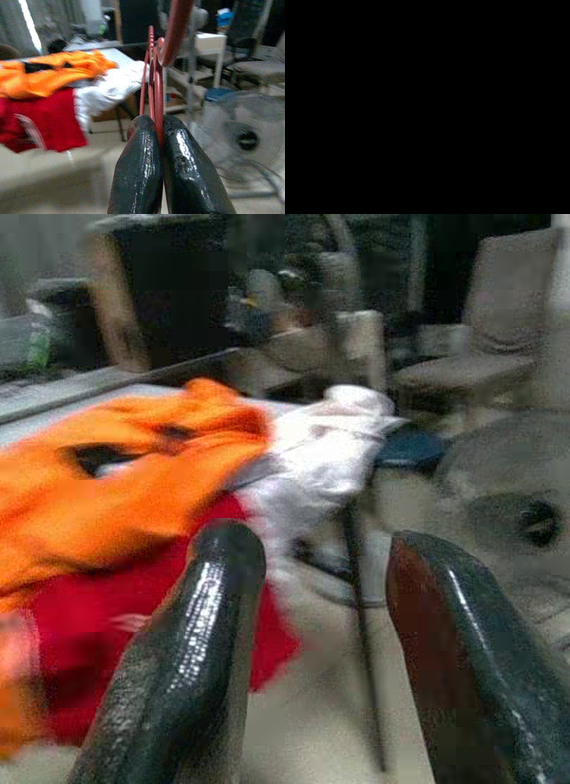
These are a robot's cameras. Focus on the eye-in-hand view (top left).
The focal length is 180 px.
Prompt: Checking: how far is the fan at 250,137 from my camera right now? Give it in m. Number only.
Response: 0.831

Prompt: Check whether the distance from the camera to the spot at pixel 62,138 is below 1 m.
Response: yes

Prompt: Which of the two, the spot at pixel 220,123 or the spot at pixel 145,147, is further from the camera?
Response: spot at pixel 220,123

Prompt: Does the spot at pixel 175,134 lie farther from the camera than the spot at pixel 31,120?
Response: no

